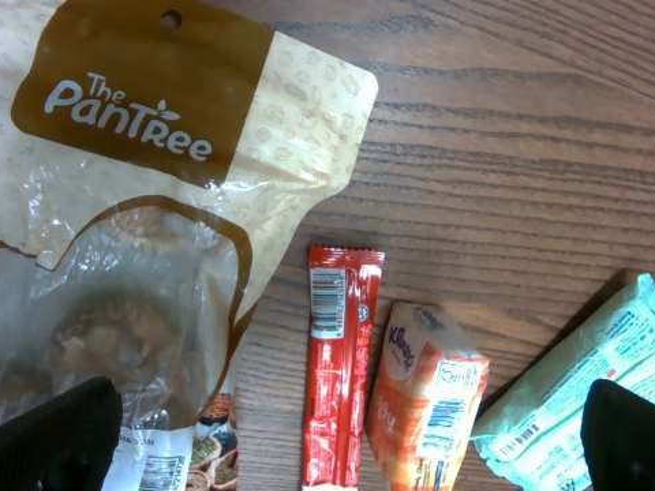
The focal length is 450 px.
Seen from the camera, to align the gripper with the teal packet near 628,348, should I move the teal packet near 628,348 right or left?
[1] left
[2] right

1

If someone pokes the right side of the teal packet near 628,348 from the camera's perspective, does it slide closer or farther with respect to the red stick pack near 343,268?
[1] farther
[2] closer

2

